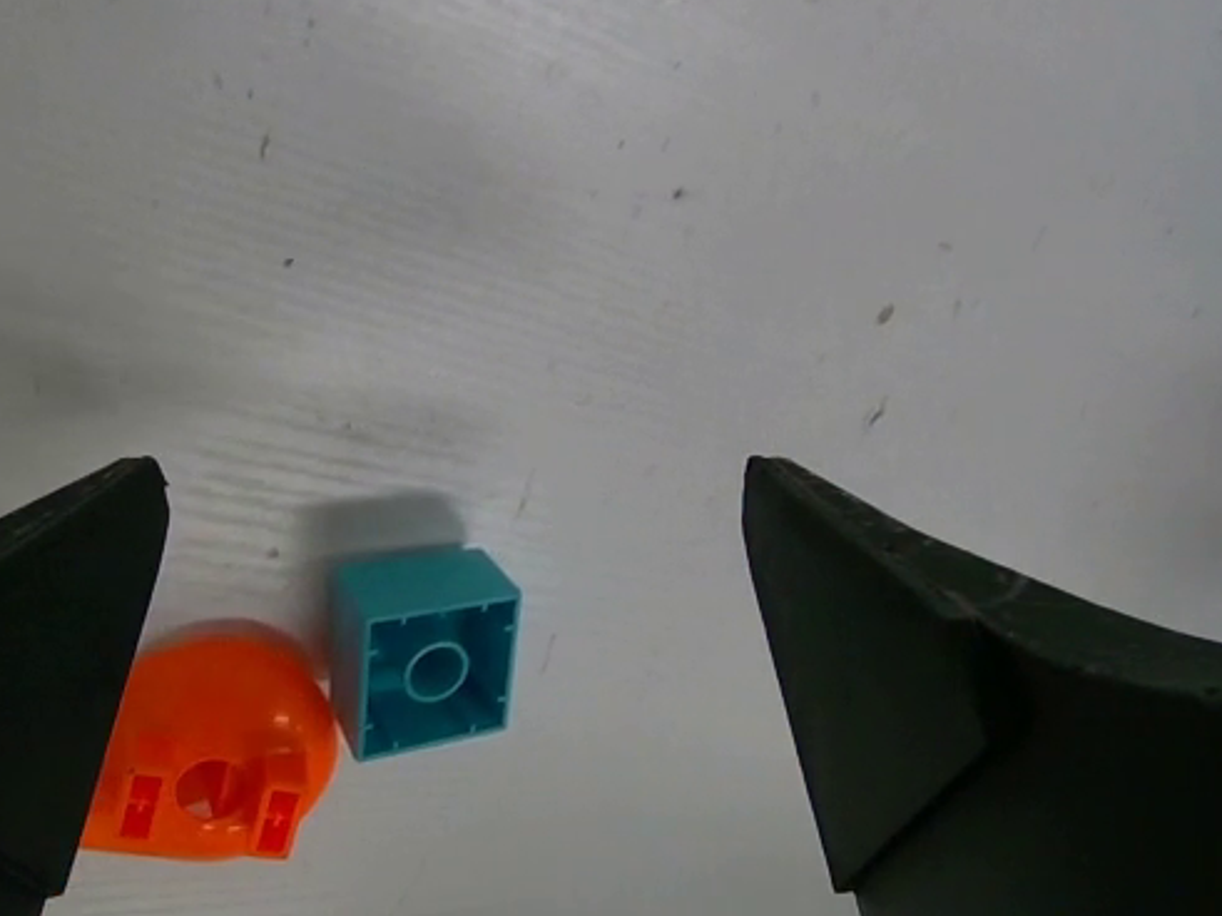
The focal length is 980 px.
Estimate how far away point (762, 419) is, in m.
0.228
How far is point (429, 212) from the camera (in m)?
0.178
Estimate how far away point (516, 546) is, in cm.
20.9
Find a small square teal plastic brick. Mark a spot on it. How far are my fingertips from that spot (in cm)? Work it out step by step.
Where the fingertips would meet: pixel (446, 478), depth: about 14.9 cm
Small square teal plastic brick: pixel (419, 618), depth: about 18.8 cm
Ahead = object depth - fingertip depth = 18.8 - 14.9 = 3.9 cm
Right of the fingertips: about -0.7 cm
Down from the fingertips: about 3.1 cm
Straight-line distance = sqrt(ahead^2 + right^2 + down^2) = sqrt(3.9^2 + (-0.7)^2 + 3.1^2) = 5.0 cm
